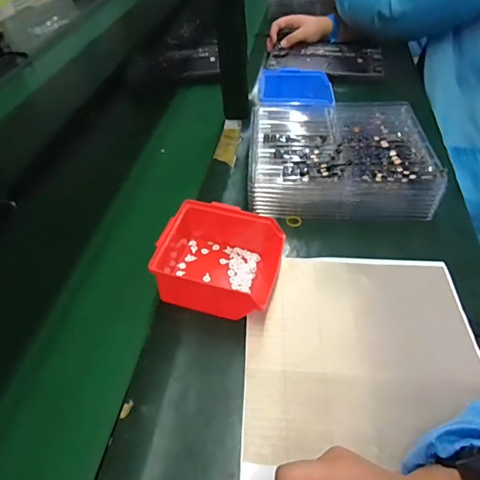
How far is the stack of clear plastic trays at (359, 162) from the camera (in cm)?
60.7
